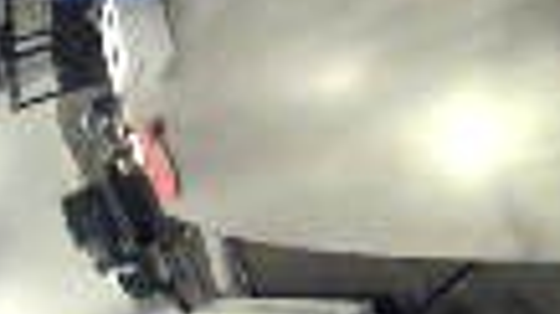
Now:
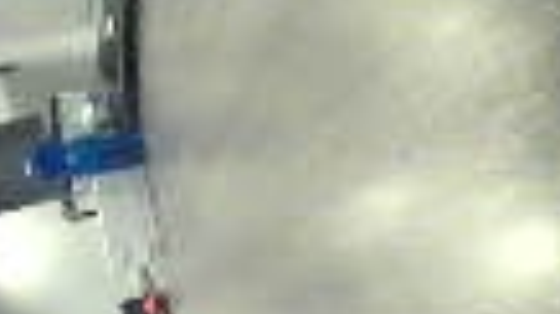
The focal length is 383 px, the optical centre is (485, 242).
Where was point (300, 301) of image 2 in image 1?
[416, 3]
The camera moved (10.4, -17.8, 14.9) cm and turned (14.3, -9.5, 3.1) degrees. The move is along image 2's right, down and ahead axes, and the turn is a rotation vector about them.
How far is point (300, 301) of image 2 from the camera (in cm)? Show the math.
In image 1: (416, 3)
Lens distortion: too large to triangulate
Depth by eye ≈ 23.7 cm
